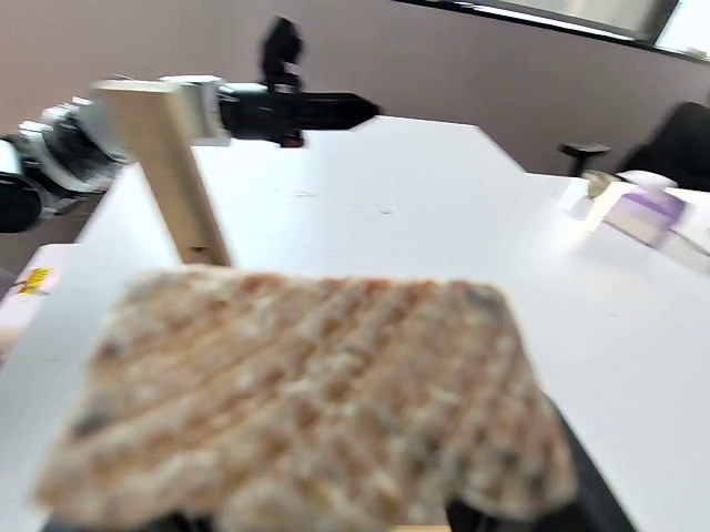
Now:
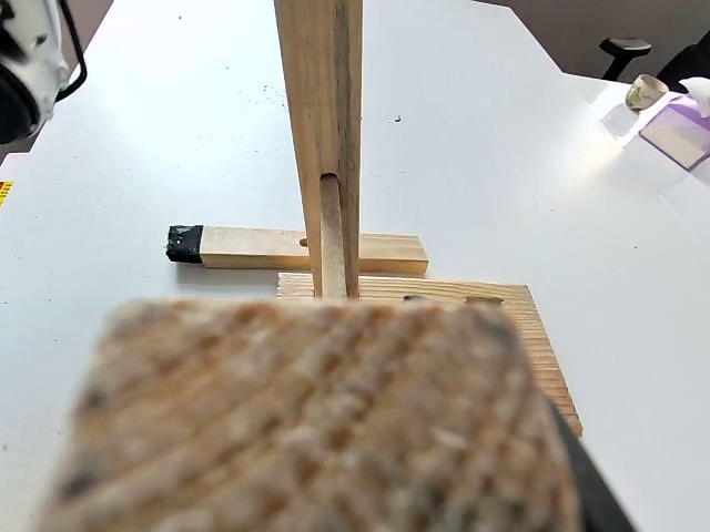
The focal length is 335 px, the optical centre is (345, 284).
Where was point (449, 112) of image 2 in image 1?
[433, 206]
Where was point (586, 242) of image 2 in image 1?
[565, 309]
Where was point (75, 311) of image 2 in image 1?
hidden
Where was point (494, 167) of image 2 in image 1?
[475, 249]
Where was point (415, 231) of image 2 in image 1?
hidden
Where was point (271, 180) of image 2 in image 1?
[283, 262]
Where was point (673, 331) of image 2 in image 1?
[661, 389]
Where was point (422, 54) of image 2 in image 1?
[406, 164]
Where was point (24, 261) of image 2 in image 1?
[66, 332]
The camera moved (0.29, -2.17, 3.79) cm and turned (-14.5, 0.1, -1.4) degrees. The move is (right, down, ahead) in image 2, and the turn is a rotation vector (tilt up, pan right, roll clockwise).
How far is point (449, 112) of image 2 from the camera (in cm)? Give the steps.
In image 1: (433, 206)
Lens distortion: small
With the camera's turn undone = (433, 206) rotated by (14.5, -0.1, 1.4) degrees = (444, 111)
Parallax in x = 444 - 449 = -5 px, too small to triangulate
Depth by eye ≈ 49.2 cm
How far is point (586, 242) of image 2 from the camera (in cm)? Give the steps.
In image 1: (565, 309)
Lens distortion: small
With the camera's turn undone = (565, 309) rotated by (14.5, -0.1, 1.4) degrees = (567, 229)
Parallax in x = 567 - 586 = -19 px
Pixels from centre = 567 - 345 = 222 px
Depth = (focal length * move right - pixels from centre * move ahead) / parallax = (335 * 0.29 - 222 * 3.79) / (-19) = (97.15 - 841.38) / (-19) = -744.23 / (-19) = 39.2 cm
